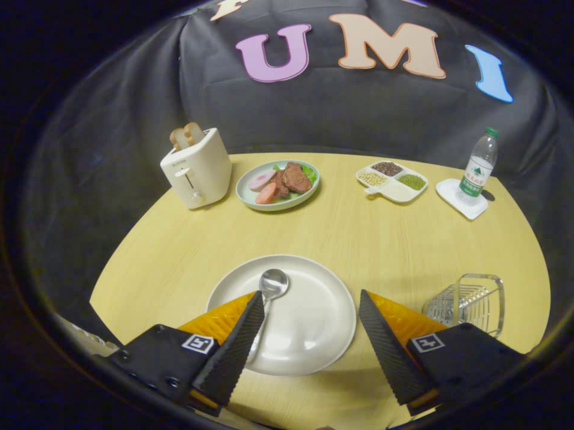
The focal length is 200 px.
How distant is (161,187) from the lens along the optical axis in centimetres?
81.7

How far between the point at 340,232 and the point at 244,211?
226mm

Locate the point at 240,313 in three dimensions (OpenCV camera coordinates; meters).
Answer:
(-0.032, 0.070, 0.107)

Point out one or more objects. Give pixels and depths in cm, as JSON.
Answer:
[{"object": "white coaster", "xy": [451, 197], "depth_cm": 35.7}, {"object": "table", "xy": [348, 239], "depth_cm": 34.2}]

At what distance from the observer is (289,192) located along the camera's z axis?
0.462m

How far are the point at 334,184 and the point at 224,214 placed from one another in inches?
11.30

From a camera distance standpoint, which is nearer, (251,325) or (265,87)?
(251,325)

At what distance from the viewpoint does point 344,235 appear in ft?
1.153

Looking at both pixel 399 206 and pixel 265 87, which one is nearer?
pixel 399 206

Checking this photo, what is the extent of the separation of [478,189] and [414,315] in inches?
16.86

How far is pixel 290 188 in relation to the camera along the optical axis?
1.507ft

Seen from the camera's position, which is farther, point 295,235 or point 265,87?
point 265,87

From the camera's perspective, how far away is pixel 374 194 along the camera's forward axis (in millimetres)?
425

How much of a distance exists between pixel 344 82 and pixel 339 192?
447 mm

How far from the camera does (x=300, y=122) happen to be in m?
0.656

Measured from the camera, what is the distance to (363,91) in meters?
0.483

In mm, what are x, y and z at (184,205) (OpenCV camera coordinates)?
(-283, -33, 487)

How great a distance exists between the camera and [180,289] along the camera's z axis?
31.2 cm
